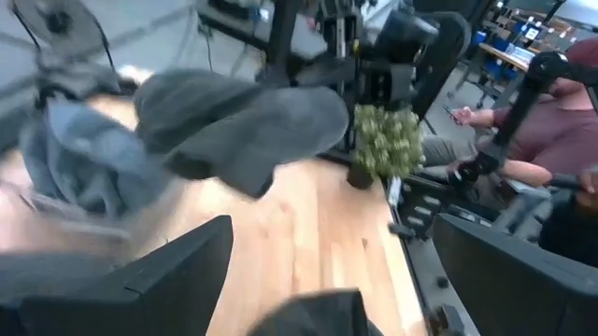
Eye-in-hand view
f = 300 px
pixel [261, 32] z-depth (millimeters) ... 1068
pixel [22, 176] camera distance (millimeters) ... 462
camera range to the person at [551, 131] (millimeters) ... 1350
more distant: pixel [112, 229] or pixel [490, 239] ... pixel [112, 229]
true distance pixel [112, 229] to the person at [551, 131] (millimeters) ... 1698
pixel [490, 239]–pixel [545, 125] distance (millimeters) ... 1694
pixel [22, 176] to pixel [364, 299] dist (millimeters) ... 575
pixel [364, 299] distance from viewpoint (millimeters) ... 500
